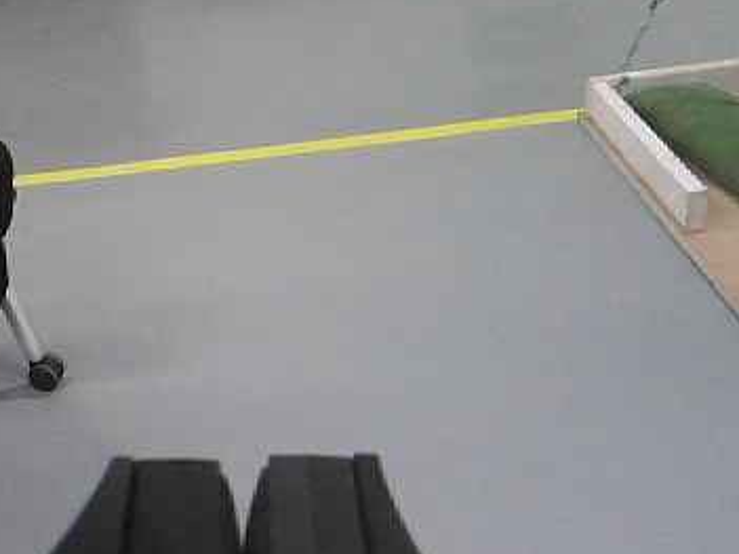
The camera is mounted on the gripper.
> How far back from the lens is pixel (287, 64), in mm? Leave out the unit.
2696
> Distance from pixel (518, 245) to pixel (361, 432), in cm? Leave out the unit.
55.5
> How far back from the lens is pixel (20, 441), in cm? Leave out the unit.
148.0
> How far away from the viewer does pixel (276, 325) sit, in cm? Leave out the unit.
169.1
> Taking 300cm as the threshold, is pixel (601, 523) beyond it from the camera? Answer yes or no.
no
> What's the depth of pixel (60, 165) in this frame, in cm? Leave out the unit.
227.1
